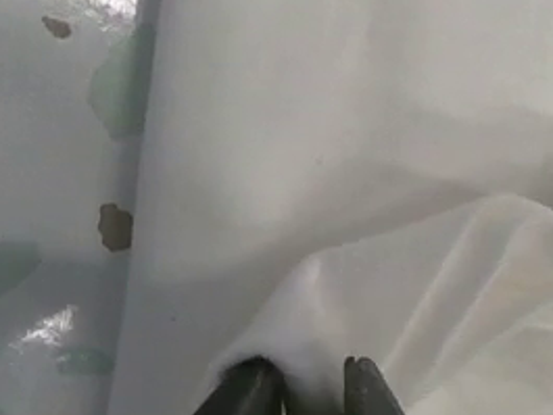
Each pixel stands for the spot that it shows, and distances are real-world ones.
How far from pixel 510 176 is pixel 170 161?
0.285 ft

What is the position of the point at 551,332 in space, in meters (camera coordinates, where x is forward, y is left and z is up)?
(0.189, -0.066, -0.030)

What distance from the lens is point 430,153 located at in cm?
18.6

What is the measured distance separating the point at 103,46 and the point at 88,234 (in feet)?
0.119

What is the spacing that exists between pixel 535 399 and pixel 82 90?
0.134 metres

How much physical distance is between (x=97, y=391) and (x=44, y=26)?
74mm

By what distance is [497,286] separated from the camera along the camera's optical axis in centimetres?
17.8

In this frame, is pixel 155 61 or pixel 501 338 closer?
pixel 155 61

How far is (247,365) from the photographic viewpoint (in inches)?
5.27

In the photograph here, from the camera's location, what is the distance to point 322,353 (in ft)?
0.510

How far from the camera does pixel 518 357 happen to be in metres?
0.193

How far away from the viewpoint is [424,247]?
175 millimetres

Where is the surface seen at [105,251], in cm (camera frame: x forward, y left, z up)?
(16.6, 3.4, -0.9)

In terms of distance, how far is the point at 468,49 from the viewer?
18.4cm

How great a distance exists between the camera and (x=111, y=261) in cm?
16.7

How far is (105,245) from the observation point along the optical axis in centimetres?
16.6

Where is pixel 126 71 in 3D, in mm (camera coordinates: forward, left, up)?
(158, 28, 26)

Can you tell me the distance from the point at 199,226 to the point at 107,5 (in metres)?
0.045

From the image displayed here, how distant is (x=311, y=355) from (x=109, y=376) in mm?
47

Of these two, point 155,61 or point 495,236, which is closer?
point 155,61
